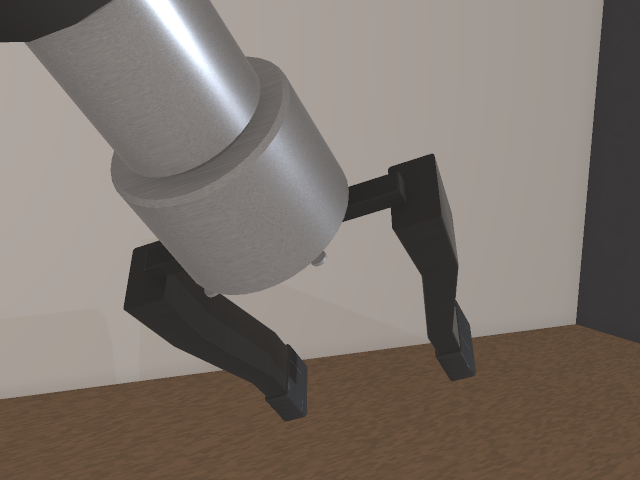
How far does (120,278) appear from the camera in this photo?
11.925 feet

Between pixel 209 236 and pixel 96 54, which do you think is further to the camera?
pixel 209 236

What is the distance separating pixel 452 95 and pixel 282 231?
4.175 metres

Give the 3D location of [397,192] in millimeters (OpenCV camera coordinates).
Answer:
(22, -14, 276)

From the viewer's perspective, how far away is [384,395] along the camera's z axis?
369.6 cm

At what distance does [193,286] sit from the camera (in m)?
0.320

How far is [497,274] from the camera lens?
4.655 metres

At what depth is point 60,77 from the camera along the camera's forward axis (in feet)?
0.750

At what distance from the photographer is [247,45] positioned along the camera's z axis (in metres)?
3.763

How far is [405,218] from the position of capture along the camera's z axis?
27.6cm

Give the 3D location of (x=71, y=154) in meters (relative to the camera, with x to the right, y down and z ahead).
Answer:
(-0.891, -0.307, 3.462)

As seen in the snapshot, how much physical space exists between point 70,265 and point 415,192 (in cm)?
337.8

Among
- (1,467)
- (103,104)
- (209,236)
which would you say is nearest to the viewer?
(103,104)

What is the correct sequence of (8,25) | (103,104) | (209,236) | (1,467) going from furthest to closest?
1. (1,467)
2. (209,236)
3. (103,104)
4. (8,25)

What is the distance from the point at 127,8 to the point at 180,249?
74 millimetres

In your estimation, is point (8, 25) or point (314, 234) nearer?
point (8, 25)

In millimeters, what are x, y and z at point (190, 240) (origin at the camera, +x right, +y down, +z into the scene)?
(-35, 0, 257)

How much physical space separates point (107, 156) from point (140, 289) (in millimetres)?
3324

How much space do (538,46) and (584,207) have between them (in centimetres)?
87.8

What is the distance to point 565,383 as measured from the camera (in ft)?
12.970

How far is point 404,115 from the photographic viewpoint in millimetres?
4215

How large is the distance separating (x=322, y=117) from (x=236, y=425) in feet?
4.488

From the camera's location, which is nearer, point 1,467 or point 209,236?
point 209,236
